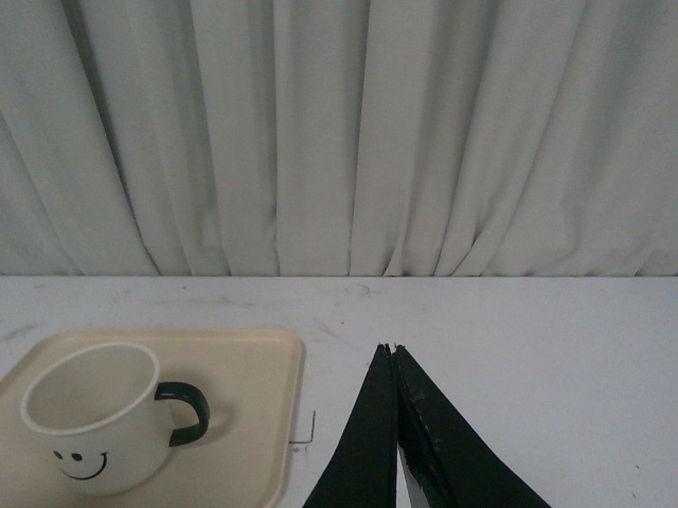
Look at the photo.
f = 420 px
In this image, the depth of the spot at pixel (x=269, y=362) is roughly 0.471 m.
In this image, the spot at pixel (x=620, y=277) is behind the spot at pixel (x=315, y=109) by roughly 0.163 m.
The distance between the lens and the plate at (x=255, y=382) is 0.445 m.
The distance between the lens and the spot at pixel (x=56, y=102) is 0.459 m.
